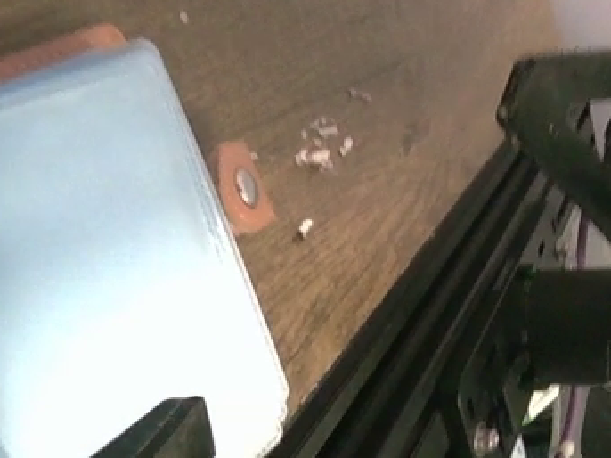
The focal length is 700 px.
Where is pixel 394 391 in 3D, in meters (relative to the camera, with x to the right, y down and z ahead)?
(0.036, 0.064, 0.281)

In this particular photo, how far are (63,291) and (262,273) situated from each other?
3.29 inches

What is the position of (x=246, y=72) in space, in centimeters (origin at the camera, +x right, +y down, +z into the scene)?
(-1.7, -4.8, 21.2)

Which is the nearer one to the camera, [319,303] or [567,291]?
[319,303]

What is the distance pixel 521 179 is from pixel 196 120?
277mm

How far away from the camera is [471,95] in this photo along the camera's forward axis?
371 mm

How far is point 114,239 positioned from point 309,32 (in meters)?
0.127

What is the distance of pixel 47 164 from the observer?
134mm

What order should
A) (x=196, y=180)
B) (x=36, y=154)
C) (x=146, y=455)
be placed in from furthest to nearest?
1. (x=196, y=180)
2. (x=36, y=154)
3. (x=146, y=455)

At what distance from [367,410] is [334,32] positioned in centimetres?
14.1

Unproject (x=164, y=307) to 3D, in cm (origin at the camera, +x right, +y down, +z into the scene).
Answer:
(-2.9, 1.6, 15.2)

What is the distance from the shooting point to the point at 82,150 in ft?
0.451

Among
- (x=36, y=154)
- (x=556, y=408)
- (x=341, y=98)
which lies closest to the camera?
(x=36, y=154)

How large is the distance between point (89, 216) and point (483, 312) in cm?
23.9

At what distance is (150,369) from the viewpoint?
15.1cm

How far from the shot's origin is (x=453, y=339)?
1.036 feet

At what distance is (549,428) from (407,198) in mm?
207

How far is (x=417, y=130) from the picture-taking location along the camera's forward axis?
1.017 feet

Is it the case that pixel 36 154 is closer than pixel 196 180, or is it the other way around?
pixel 36 154

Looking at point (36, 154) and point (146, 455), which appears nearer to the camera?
point (146, 455)

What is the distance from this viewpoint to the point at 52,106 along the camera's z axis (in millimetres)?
134

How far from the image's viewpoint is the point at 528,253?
38.9cm

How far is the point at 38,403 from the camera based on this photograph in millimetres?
135
